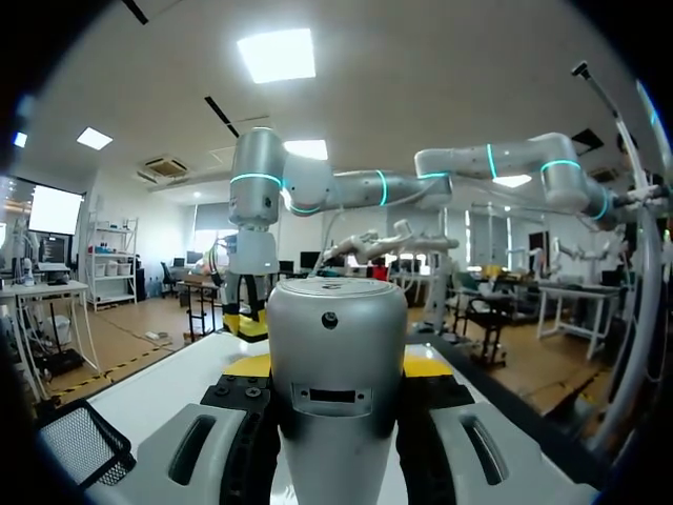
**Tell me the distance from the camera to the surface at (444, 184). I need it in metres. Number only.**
0.54

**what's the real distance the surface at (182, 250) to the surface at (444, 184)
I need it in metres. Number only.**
5.87

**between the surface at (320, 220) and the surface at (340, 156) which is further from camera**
surface at (320, 220)

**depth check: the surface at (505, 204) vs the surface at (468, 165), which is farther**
surface at (505, 204)

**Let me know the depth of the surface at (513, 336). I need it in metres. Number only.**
2.30

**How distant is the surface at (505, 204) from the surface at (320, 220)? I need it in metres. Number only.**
4.27

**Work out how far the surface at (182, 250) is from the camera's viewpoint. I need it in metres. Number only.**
4.57

